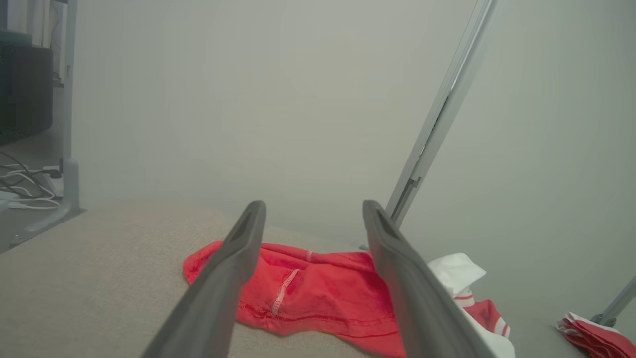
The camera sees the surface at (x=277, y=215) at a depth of 76 cm.
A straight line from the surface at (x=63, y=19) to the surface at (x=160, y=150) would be 38 cm long.
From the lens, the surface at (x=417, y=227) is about 79 cm away.
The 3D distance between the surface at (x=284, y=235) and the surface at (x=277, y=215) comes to 30 cm.
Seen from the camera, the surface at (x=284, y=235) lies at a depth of 46 cm.
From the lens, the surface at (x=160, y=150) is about 69 cm away.
